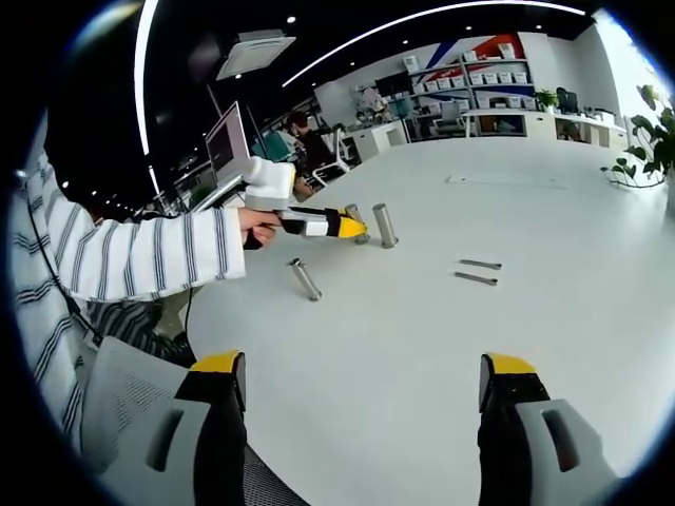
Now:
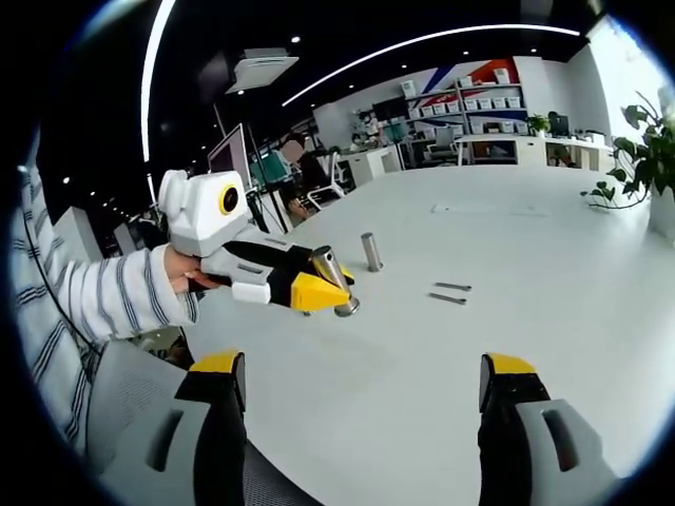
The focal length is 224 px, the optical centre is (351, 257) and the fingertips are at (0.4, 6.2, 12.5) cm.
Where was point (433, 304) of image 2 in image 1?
[458, 285]
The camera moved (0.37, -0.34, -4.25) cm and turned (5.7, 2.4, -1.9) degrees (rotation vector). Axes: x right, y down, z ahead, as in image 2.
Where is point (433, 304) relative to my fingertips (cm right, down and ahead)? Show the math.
Match in image 1: (458, 285)
Lens distortion: too large to triangulate
Estimated depth ≈ 27.1 cm
Right of the camera ≈ 10.5 cm
Down from the camera ≈ 6.0 cm
From the fingertips = (right, down, depth) − fingertips = (10.5, 6.0, 27.1) − (0.4, 6.2, 12.5) = (10.1, -0.2, 14.6) cm
Is that point where the fingertips would close? no
